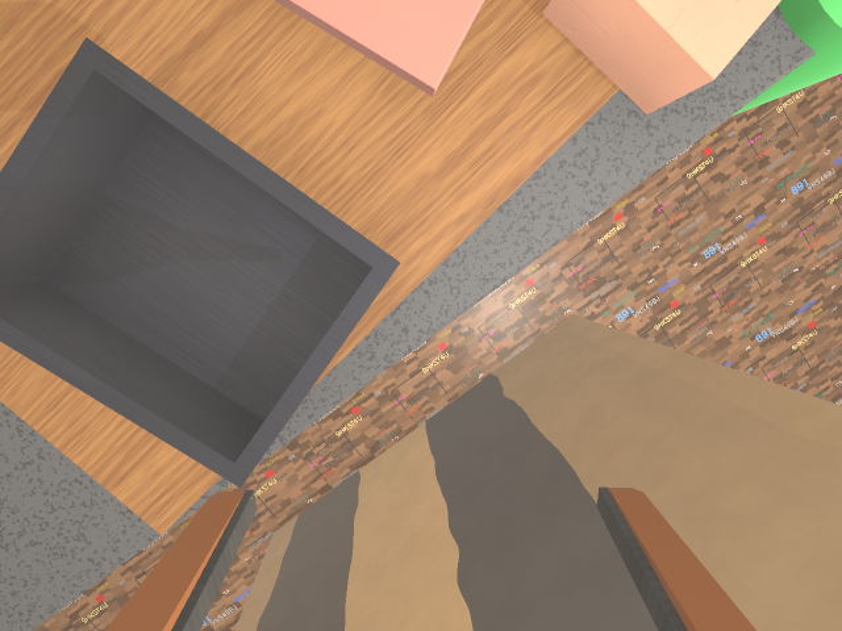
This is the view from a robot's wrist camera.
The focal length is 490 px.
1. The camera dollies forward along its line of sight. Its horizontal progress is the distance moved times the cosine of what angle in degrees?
roughly 81°
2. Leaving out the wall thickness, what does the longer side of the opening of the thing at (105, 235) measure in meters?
roughly 0.111 metres
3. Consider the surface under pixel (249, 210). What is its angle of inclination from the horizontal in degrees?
roughly 0°
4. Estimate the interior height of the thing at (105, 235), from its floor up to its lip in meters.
roughly 0.045 metres
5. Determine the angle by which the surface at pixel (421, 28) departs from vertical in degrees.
roughly 90°
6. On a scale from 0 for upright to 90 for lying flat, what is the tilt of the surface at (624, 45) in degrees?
roughly 0°
